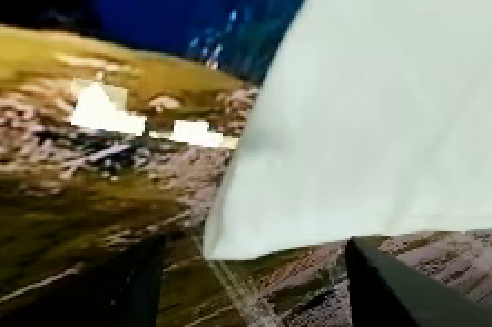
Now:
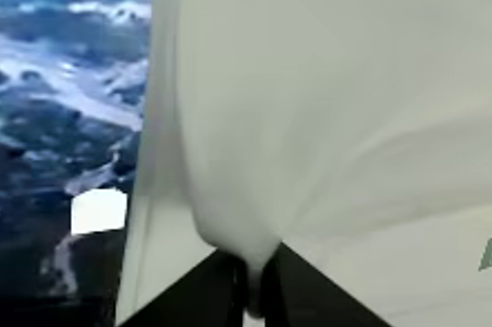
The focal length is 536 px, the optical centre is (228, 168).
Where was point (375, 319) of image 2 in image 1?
on the gripper
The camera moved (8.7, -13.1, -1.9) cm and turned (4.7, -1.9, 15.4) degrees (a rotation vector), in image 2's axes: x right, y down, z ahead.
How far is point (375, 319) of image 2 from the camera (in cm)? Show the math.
Match in image 1: it moves with the camera, so can't triangulate
Estimated depth ≈ 11.9 cm
